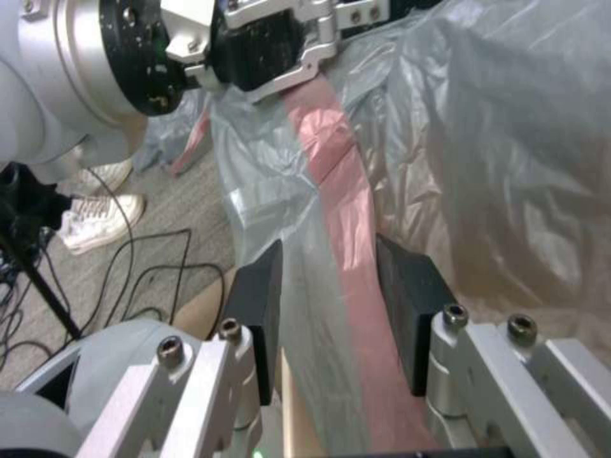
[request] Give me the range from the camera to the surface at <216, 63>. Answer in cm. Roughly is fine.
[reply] 18
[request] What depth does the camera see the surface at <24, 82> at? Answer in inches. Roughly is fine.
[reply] 7
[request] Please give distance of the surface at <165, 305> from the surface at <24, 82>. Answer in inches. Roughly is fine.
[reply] 25
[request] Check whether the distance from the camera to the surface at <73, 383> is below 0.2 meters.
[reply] No
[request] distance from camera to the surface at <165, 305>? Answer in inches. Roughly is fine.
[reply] 30
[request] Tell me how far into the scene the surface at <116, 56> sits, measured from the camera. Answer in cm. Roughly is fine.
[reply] 17
